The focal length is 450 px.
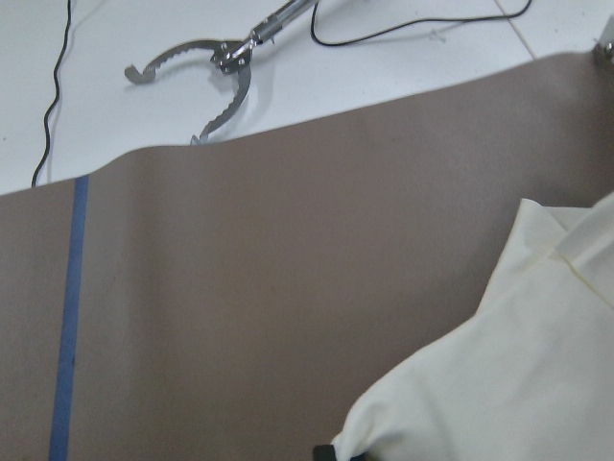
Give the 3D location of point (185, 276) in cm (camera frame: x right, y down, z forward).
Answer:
(-7.2, 2.5, 26.4)

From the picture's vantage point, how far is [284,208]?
279 mm

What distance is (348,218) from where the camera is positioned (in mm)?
270

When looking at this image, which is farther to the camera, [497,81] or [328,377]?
[497,81]

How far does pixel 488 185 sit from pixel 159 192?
0.209 m

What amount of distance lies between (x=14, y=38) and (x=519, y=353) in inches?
27.35

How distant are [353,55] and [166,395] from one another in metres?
0.403

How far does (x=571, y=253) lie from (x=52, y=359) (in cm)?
28.9

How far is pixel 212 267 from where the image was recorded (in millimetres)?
265

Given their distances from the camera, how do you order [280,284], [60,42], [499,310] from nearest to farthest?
[499,310]
[280,284]
[60,42]

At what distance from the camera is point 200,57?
0.522m

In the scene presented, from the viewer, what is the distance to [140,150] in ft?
1.035

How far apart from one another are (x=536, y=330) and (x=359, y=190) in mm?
125

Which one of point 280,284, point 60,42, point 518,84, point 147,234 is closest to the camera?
point 280,284

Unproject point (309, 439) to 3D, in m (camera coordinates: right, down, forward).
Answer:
(0.001, 0.098, 0.213)

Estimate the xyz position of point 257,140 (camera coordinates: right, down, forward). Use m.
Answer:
(-0.034, -0.064, 0.308)

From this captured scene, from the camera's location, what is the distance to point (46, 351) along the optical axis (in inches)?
9.91

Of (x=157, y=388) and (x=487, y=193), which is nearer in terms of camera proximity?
(x=157, y=388)

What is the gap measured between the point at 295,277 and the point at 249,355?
5.0cm

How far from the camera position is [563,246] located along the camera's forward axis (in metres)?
0.236

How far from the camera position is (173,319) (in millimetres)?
252

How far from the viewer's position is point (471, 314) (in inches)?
9.14

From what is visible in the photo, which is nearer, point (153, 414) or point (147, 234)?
point (153, 414)
